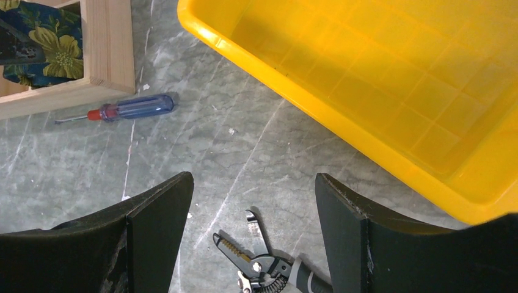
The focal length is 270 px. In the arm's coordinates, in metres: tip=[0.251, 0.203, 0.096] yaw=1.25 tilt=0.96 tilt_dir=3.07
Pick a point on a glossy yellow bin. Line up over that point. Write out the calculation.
Glossy yellow bin: pixel (396, 68)
Going straight down, the gripper lands at: (291, 170)
Gap right in the image ≈ 0.085 m
Gap up in the image ≈ 0.081 m
Image right, in the arm's axes = (cos(yaw), sin(yaw)) = (cos(1.25), sin(1.25)) = (0.315, 0.949)
Image up, in the arm's axes = (-sin(yaw), cos(yaw)) = (-0.949, 0.315)
Move = gap right · image right + gap up · image up = 0.085 · (0.315, 0.949) + 0.081 · (-0.949, 0.315) = (-0.050, 0.106) m
New position = tip + move = (0.251, 0.203) + (-0.050, 0.106) = (0.201, 0.309) m
Distance to move = √((-0.050)² + 0.106²) = 0.117 m
Lined up to begin with (within 0.02 m)? 0.117 ≥ 0.02, so no
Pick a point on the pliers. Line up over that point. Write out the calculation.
Pliers: pixel (267, 271)
Going straight down, the gripper lands at: (291, 170)
Gap right in the image ≈ -0.021 m
Gap up in the image ≈ -0.087 m
Image right, in the arm's axes = (cos(yaw), sin(yaw)) = (cos(1.25), sin(1.25)) = (0.315, 0.949)
Image up, in the arm's axes = (-sin(yaw), cos(yaw)) = (-0.949, 0.315)
Move = gap right · image right + gap up · image up = -0.021 · (0.315, 0.949) + (-0.087) · (-0.949, 0.315) = (0.076, -0.047) m
New position = tip + move = (0.251, 0.203) + (0.076, -0.047) = (0.327, 0.156) m
Distance to move = √(0.076² + (-0.047)²) = 0.089 m
Lined up to begin with (within 0.02 m)? 0.089 ≥ 0.02, so no
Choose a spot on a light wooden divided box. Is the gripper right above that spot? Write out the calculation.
Light wooden divided box: pixel (107, 82)
Going straight down, the gripper lands at: (291, 170)
Gap right in the image ≈ -0.169 m
Gap up in the image ≈ 0.084 m
Image right, in the arm's axes = (cos(yaw), sin(yaw)) = (cos(1.25), sin(1.25)) = (0.315, 0.949)
Image up, in the arm's axes = (-sin(yaw), cos(yaw)) = (-0.949, 0.315)
Move = gap right · image right + gap up · image up = -0.169 · (0.315, 0.949) + 0.084 · (-0.949, 0.315) = (-0.133, -0.134) m
New position = tip + move = (0.251, 0.203) + (-0.133, -0.134) = (0.118, 0.069) m
Distance to move = √((-0.133)² + (-0.134)²) = 0.189 m
Lined up (within 0.02 m)? 0.189 ≥ 0.02, so no
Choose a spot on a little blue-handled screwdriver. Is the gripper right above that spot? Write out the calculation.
Little blue-handled screwdriver: pixel (155, 105)
Going straight down, the gripper lands at: (291, 170)
Gap right in the image ≈ -0.132 m
Gap up in the image ≈ 0.064 m
Image right, in the arm's axes = (cos(yaw), sin(yaw)) = (cos(1.25), sin(1.25)) = (0.315, 0.949)
Image up, in the arm's axes = (-sin(yaw), cos(yaw)) = (-0.949, 0.315)
Move = gap right · image right + gap up · image up = -0.132 · (0.315, 0.949) + 0.064 · (-0.949, 0.315) = (-0.102, -0.105) m
New position = tip + move = (0.251, 0.203) + (-0.102, -0.105) = (0.149, 0.098) m
Distance to move = √((-0.102)² + (-0.105)²) = 0.146 m
Lined up (within 0.02 m)? 0.146 ≥ 0.02, so no
